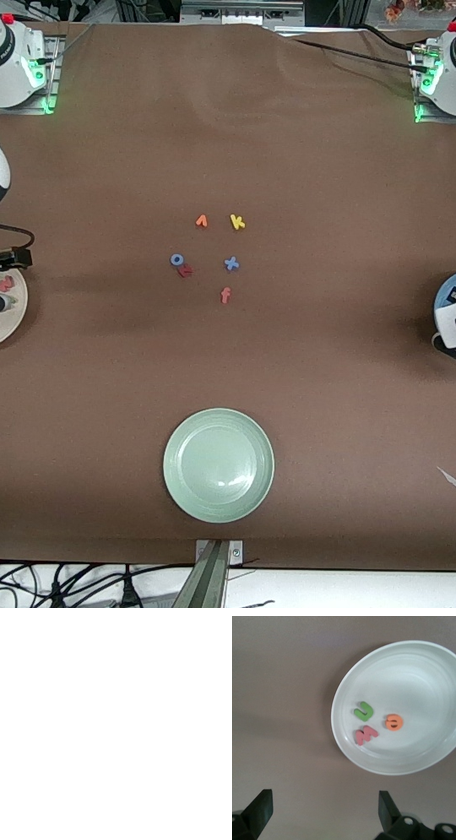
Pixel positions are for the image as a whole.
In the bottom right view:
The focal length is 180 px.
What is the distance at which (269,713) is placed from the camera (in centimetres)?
27.9

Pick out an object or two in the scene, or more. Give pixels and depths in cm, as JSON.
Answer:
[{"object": "beige plate", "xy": [450, 686], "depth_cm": 25.1}]

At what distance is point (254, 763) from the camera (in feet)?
1.047

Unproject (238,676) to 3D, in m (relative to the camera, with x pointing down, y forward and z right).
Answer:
(-0.074, 0.255, -0.152)

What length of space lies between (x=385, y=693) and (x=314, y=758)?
0.162 metres

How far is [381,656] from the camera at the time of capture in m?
0.230

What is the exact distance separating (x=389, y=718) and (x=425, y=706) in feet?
0.184

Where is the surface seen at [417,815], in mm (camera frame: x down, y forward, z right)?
(180, 371, 151)

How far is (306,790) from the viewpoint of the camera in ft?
1.131

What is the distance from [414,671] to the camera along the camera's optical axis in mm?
248

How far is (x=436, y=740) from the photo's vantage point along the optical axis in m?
0.286

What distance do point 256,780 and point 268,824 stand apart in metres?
0.127

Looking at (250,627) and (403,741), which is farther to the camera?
(403,741)

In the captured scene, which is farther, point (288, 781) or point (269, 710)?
point (288, 781)

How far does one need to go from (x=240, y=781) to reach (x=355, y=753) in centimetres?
23.0

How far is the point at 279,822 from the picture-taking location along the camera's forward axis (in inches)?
15.17

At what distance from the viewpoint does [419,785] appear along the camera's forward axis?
33.8 cm

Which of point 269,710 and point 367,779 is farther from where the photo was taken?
point 367,779
